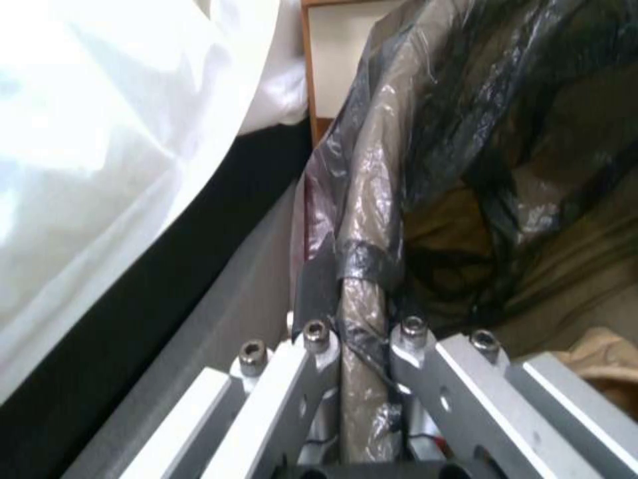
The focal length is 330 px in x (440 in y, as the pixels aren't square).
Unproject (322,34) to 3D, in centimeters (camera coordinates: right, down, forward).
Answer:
(0.8, -26.2, 54.4)

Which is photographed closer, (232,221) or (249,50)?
(249,50)

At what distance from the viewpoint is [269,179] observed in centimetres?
56.6

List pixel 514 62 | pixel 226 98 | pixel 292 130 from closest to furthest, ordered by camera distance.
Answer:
1. pixel 514 62
2. pixel 226 98
3. pixel 292 130

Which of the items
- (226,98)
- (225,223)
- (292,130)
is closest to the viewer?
(226,98)

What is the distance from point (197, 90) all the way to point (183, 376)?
255mm

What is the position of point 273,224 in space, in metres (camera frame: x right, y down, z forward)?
(-0.079, -0.024, 0.583)

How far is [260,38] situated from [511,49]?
0.257 metres

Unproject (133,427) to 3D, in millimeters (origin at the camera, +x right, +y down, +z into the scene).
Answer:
(-204, 153, 356)

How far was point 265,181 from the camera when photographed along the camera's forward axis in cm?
55.3

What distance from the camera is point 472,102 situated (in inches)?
5.99

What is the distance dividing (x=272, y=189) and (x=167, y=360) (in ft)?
0.919

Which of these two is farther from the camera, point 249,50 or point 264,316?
point 264,316

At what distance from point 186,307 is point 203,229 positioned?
3.13 inches

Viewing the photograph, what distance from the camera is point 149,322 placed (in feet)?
1.226

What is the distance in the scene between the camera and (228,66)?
1.061ft

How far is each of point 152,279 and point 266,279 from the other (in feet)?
0.711

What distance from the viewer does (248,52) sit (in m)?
0.330

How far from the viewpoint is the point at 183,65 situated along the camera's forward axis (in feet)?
0.945

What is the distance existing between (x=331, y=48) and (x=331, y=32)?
0.019 metres

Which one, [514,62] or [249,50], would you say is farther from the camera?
[249,50]

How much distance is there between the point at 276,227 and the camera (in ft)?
1.937

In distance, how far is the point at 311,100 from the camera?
599 mm
